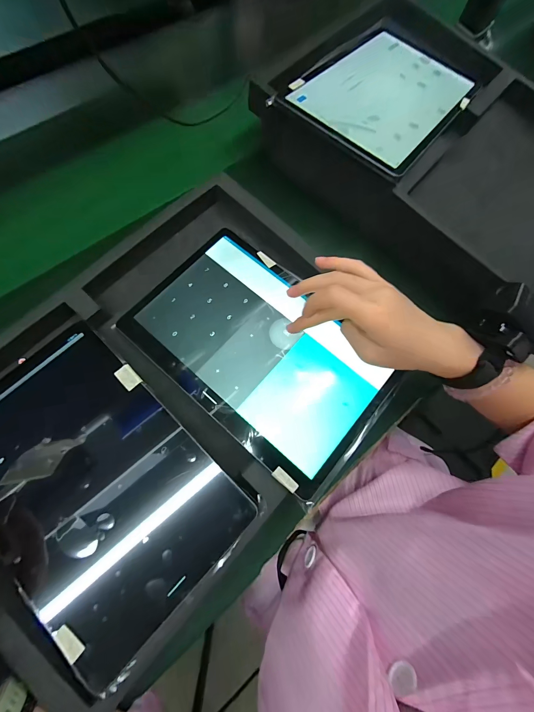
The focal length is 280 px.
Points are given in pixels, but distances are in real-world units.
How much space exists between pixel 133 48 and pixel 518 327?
0.717 metres

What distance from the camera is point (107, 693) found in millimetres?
208

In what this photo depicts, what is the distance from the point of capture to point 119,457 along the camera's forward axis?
3.870 ft

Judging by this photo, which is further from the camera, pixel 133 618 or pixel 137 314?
pixel 137 314

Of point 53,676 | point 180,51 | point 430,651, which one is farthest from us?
point 180,51

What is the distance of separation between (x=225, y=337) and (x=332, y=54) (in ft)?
1.255

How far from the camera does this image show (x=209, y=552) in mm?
231

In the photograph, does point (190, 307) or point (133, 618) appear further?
point (190, 307)

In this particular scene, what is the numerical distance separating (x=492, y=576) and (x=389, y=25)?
0.630 meters

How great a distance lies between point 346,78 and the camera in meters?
0.339

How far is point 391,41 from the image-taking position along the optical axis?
0.382 metres

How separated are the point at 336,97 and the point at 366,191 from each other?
11.0 cm

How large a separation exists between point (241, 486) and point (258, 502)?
2.0cm

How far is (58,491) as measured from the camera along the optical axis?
0.973 metres

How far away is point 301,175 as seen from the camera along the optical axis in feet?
1.167

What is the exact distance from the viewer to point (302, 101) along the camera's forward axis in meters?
0.312

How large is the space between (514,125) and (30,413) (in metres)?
0.743

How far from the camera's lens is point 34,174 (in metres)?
0.414

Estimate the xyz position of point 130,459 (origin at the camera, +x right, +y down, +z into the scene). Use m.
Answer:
(-0.582, 0.444, 1.213)

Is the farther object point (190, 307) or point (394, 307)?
point (190, 307)

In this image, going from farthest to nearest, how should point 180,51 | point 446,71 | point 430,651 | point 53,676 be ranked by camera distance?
point 180,51 → point 446,71 → point 53,676 → point 430,651

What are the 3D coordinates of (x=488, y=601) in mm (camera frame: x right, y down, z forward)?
(134, 149, 172)

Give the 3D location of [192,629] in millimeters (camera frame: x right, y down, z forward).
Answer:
(-65, 238, 247)
